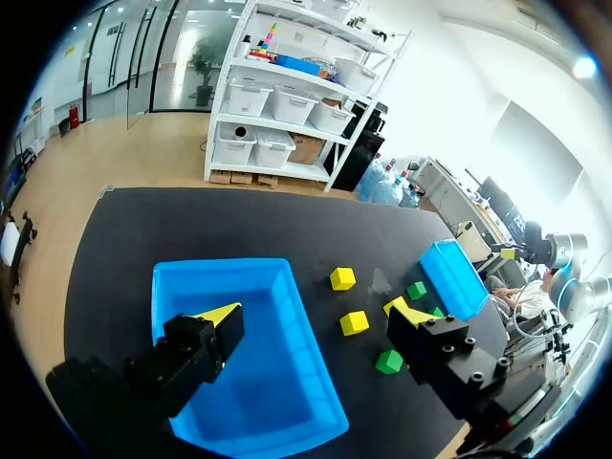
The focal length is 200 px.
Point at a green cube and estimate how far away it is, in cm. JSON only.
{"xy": [389, 362], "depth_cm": 24.6}
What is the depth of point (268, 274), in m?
0.256
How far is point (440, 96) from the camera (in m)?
1.956
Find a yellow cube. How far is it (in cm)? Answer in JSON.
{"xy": [342, 276], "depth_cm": 32.7}
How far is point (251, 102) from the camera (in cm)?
106.5
